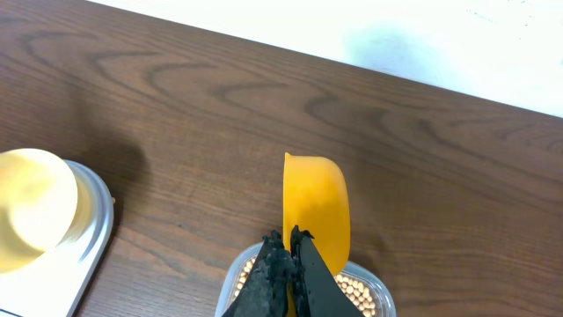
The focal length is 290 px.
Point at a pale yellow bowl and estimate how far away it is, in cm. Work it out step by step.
Location: (38, 181)
Edge pixels: (38, 150), (38, 255)
Span in pixels = 255 − 150 = 105 px
Real span ≈ 10.9 cm
Distance = focal length × real span ÷ span in pixels = 290 × 10.9 ÷ 105 = 30.1 cm
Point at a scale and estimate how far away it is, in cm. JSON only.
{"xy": [41, 289], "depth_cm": 29.6}
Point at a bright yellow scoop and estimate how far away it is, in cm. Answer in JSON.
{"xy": [315, 194], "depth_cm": 11.3}
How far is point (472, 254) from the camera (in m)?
0.355
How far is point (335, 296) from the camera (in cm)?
6.1
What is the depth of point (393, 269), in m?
0.343
